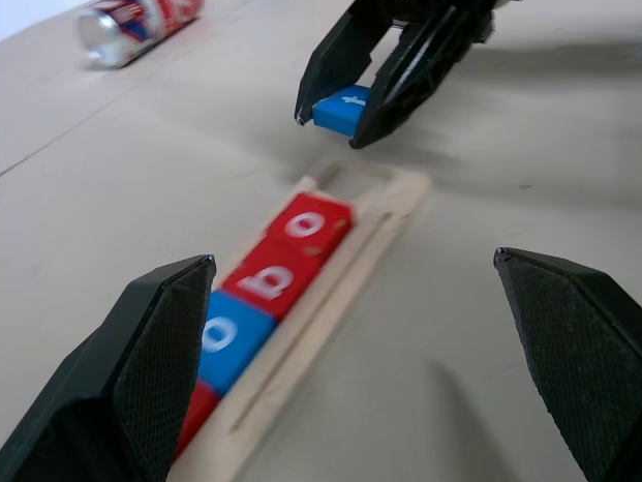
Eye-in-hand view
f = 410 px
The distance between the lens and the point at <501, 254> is 9.9 centimeters.
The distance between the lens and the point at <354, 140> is 17.5 centimeters.
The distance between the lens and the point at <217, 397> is 13.2 centimeters.
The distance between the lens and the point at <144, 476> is 6.4 centimeters.
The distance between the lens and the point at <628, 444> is 6.1 centimeters.
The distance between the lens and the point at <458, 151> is 20.8 centimeters.
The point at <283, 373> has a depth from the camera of 13.7 centimeters.
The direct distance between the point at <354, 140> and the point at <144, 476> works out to 14.3 centimeters.
